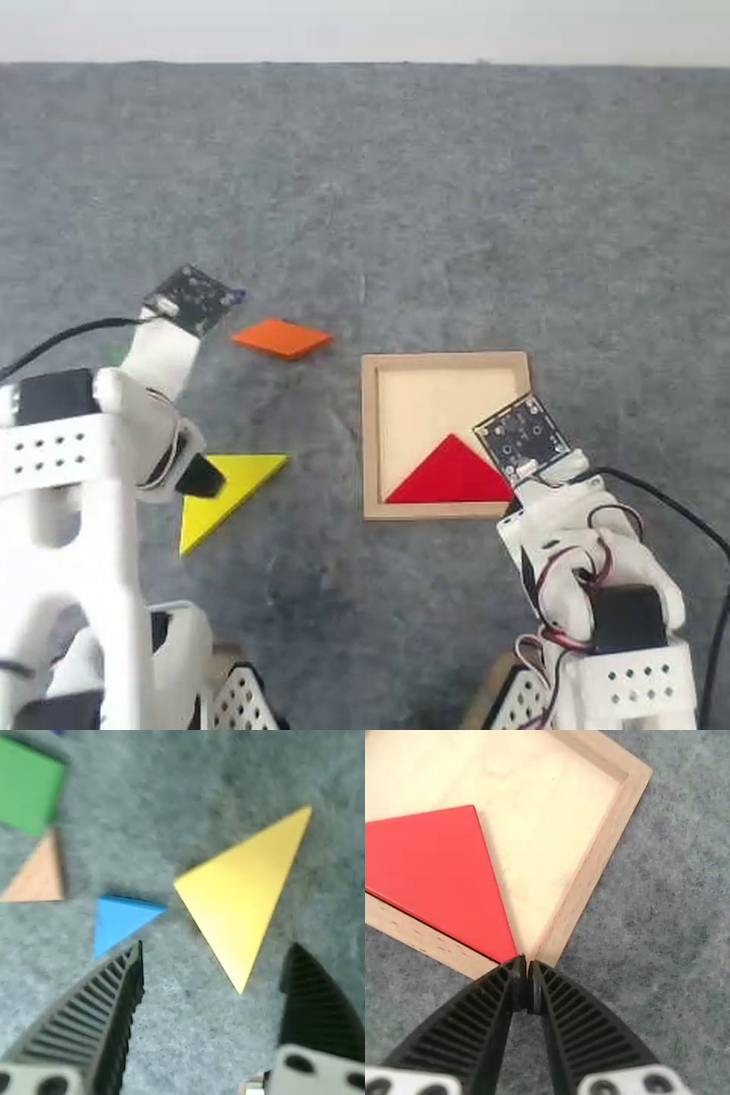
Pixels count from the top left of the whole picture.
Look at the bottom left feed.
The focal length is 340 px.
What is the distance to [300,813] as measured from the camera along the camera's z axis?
0.148 meters

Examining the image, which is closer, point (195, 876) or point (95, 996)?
point (95, 996)

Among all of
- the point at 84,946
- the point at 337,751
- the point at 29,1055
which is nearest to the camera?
the point at 29,1055

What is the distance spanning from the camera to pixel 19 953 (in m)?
0.181

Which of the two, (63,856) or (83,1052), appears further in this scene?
(63,856)

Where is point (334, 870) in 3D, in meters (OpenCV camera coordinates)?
(0.069, -0.019, 0.160)

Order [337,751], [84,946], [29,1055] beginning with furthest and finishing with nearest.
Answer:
[84,946]
[337,751]
[29,1055]

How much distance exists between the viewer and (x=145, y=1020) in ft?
0.626

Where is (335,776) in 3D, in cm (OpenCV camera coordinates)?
(6.4, -5.7, 14.6)

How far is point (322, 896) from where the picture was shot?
0.539ft

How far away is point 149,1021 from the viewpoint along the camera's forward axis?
0.191 metres

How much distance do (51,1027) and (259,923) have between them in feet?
0.349

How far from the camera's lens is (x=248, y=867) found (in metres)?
0.155

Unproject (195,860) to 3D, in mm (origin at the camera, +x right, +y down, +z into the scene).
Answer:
(6, -24, 160)

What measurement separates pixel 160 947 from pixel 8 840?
0.090 meters

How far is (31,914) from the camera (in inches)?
6.81

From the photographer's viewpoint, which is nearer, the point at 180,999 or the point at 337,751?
the point at 337,751

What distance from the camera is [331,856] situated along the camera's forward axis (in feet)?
0.517

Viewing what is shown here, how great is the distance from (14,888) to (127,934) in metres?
0.057

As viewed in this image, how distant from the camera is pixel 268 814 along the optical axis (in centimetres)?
15.2

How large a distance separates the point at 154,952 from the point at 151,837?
58 mm

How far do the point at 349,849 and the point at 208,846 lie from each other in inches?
2.44

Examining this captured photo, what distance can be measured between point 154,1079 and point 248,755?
17.9cm
